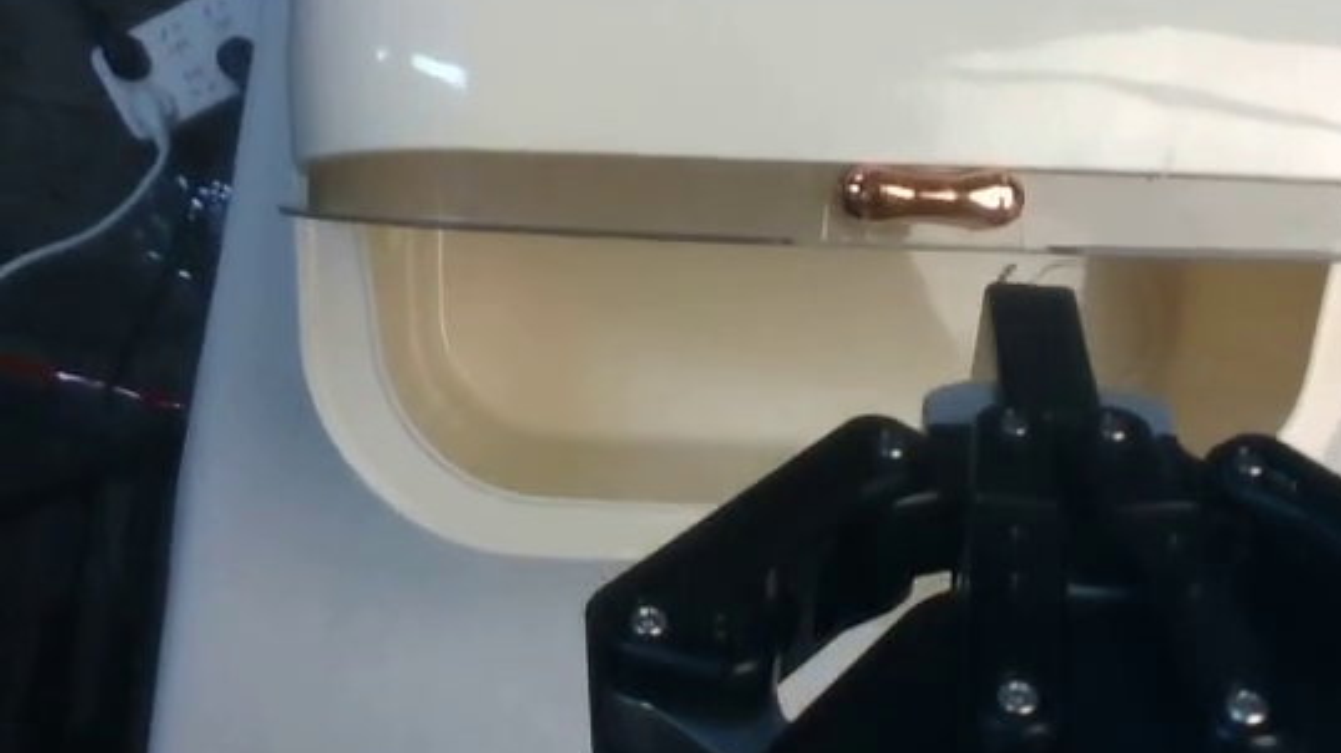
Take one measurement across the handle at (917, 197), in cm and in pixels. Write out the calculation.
Real span ≈ 4.4 cm
Opposite edges: (838, 195), (1022, 200)
Span in pixels = √((1022 - 838)² + (200 - 195)²) = 184 px
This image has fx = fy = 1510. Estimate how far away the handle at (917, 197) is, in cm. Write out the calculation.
Distance = focal length · real span / span in pixels = 1510 · 4.4 / 184 = 36.1 cm
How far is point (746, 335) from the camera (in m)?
0.629
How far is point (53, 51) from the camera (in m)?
1.326
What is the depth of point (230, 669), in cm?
65.0
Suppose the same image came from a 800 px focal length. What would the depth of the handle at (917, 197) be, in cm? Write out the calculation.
Distance = focal length · real span / span in pixels = 800 · 4.4 / 184 = 19.1 cm
